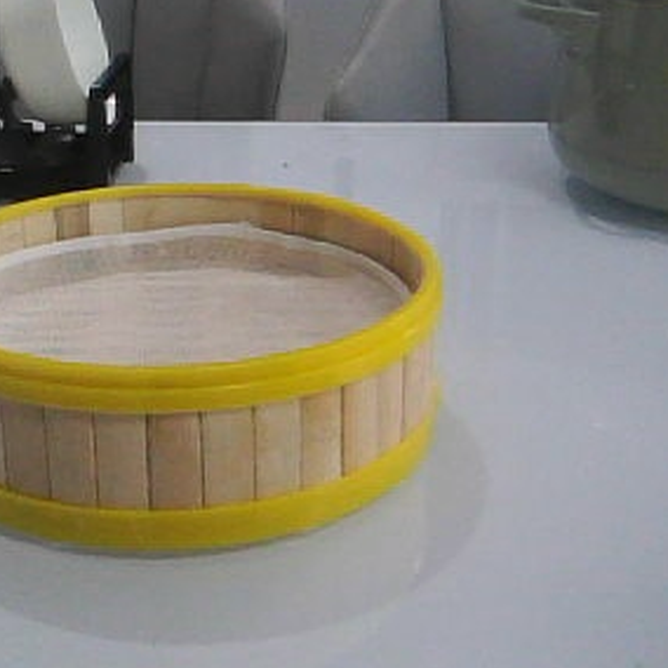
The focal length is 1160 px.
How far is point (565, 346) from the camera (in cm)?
56.0
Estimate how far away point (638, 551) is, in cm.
40.6
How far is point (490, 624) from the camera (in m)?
0.37
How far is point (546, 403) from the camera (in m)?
0.51
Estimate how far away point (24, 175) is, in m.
0.75
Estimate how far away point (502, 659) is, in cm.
35.5
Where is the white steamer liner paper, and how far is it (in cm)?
(163, 295), 54.6 cm
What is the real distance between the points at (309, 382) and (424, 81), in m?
0.73
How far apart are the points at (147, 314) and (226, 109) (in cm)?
99.8
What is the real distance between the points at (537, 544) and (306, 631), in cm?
9.6
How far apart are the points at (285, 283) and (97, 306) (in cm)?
9.2
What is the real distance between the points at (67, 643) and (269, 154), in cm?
59.3
